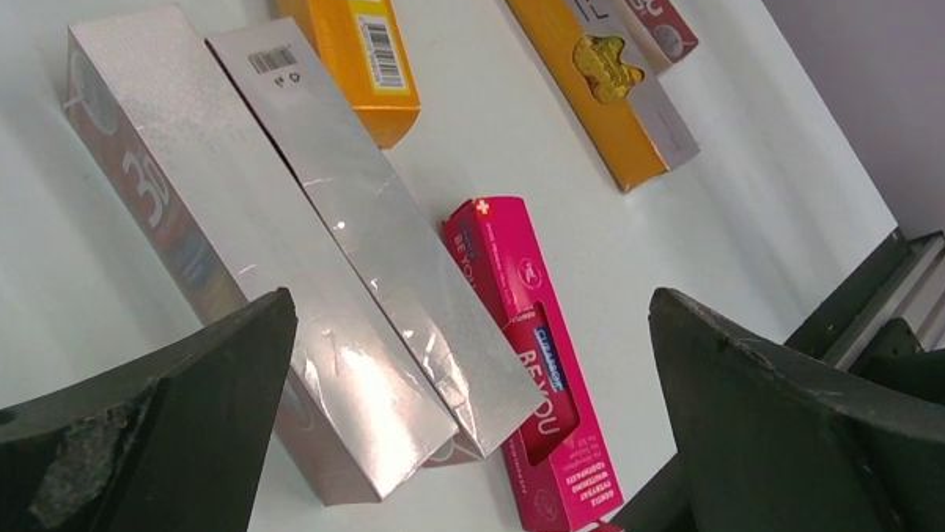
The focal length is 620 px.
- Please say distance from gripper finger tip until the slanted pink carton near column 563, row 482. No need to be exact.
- Distance is 6 in.
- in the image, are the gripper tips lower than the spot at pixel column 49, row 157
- Yes.
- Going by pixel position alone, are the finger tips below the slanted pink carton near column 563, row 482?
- No.
